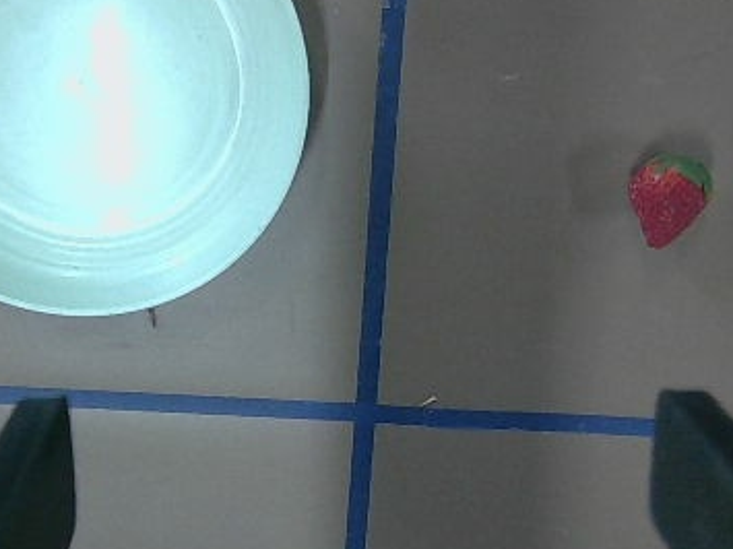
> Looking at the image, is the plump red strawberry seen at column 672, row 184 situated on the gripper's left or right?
Right
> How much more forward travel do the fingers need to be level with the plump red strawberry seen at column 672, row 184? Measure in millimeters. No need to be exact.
About 240 mm
